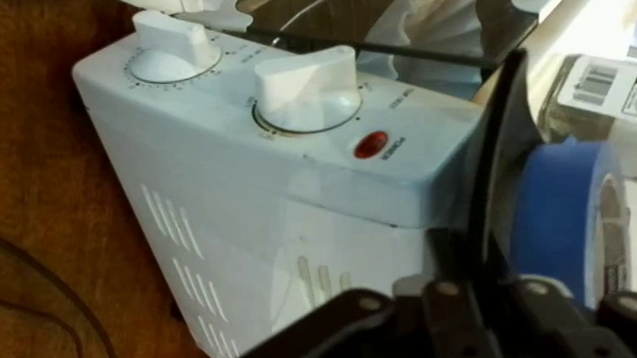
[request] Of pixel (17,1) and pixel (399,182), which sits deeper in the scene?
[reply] Pixel (17,1), I'd say.
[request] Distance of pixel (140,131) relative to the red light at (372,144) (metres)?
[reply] It comes to 0.107 m.
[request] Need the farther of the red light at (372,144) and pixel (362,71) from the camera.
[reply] Farther: pixel (362,71)
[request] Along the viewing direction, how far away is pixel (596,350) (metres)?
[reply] Maybe 0.093 m.
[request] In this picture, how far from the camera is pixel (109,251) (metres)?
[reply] About 0.334 m from the camera.
